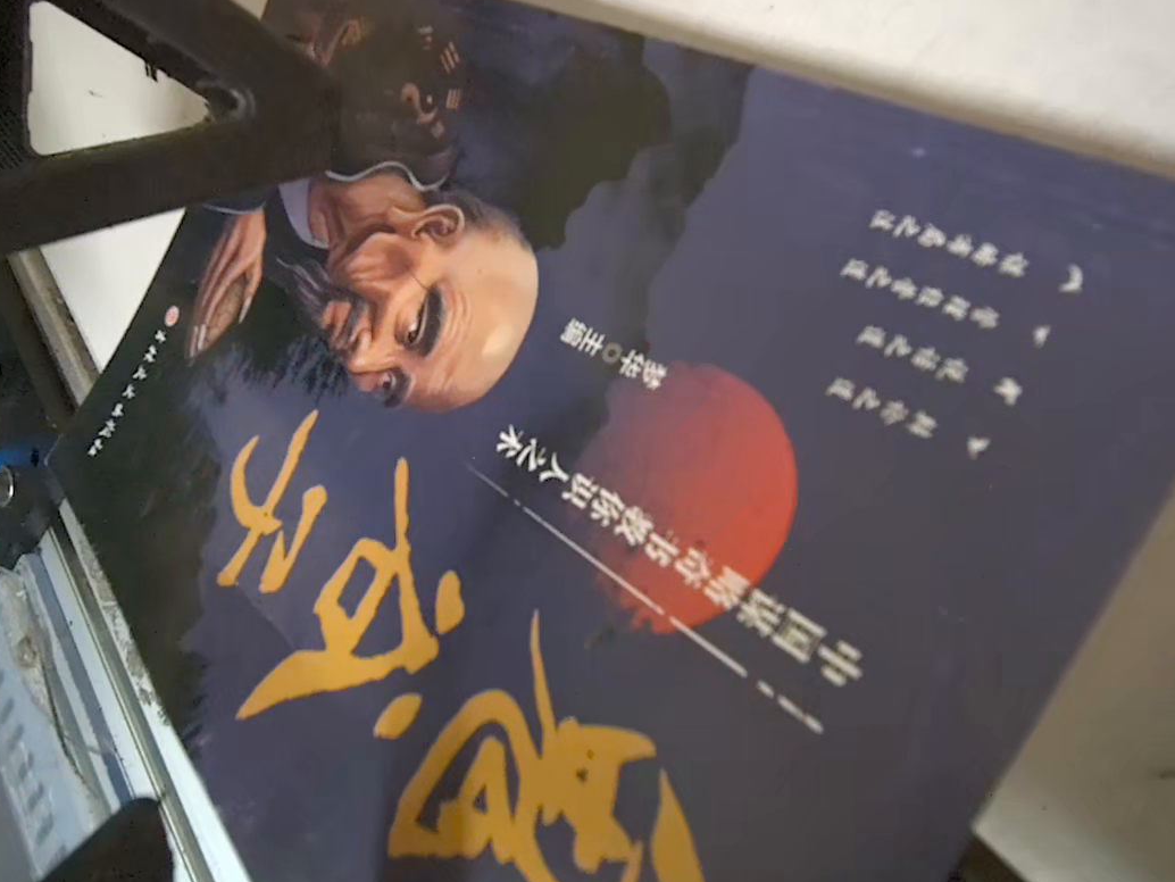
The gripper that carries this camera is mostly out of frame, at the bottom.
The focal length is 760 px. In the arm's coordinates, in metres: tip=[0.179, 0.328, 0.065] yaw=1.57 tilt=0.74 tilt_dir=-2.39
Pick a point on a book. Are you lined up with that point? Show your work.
Book: at (625, 449)
Going straight down, the gripper lands at: (573, 799)
Gap right in the image ≈ 0.004 m
Gap up in the image ≈ 0.046 m
Image right, in the arm's axes = (cos(yaw), sin(yaw)) = (cos(1.57), sin(1.57)) = (0.001, 1.000)
Image up, in the arm's axes = (-sin(yaw), cos(yaw)) = (-1.000, 0.001)
Move = gap right · image right + gap up · image up = 0.004 · (0.001, 1.000) + 0.046 · (-1.000, 0.001) = (-0.046, 0.004) m
Goal = tip + move = (0.179, 0.328) + (-0.046, 0.004) = (0.133, 0.332) m
Length of the move = √((-0.046)² + 0.004²) = 0.046 m
Lined up (within 0.02 m)? 0.046 ≥ 0.02, so no
